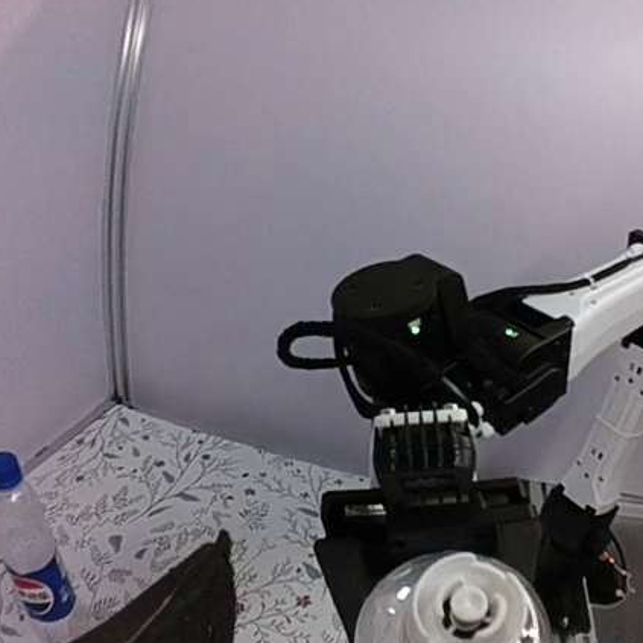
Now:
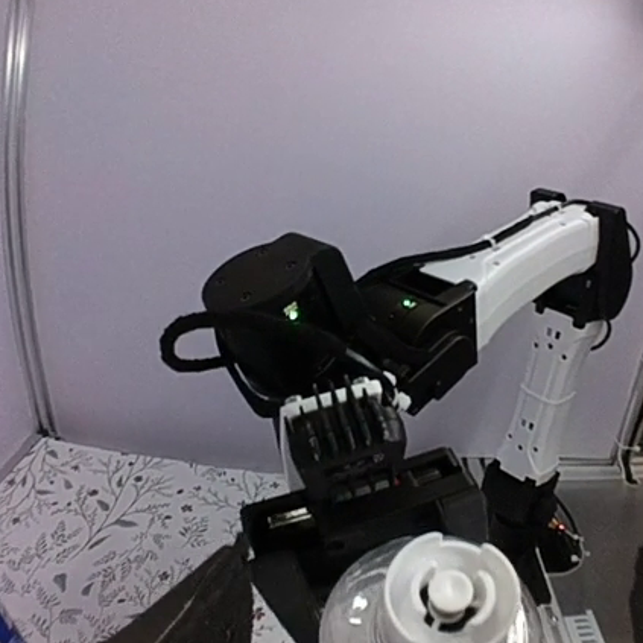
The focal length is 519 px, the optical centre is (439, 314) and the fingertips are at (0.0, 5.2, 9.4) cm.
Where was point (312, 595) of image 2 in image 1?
[365, 583]
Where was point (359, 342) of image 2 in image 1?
[465, 364]
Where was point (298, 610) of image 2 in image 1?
[352, 593]
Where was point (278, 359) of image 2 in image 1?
[387, 370]
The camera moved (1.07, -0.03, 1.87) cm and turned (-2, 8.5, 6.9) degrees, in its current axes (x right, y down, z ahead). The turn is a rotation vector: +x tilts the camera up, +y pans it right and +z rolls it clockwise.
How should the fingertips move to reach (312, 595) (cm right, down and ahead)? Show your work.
In image 1: (365, 583)
Lens distortion: too large to triangulate
Depth by eye: about 17.7 cm
Right of the camera: about -4.9 cm
Down from the camera: about 10.9 cm
Offset = (right, down, depth) - fingertips = (-4.9, 10.9, 17.7) - (0.0, 5.2, 9.4) = (-4.9, 5.7, 8.3) cm
Would the fingertips close on that exact spot? no
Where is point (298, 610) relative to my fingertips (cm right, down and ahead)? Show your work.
In image 1: (352, 593)
Lens distortion: too large to triangulate
Depth by eye: about 16.9 cm
Right of the camera: about -5.3 cm
Down from the camera: about 11.1 cm
Offset = (right, down, depth) - fingertips = (-5.3, 11.1, 16.9) - (0.0, 5.2, 9.4) = (-5.3, 5.9, 7.5) cm
Would the fingertips close on that exact spot? no
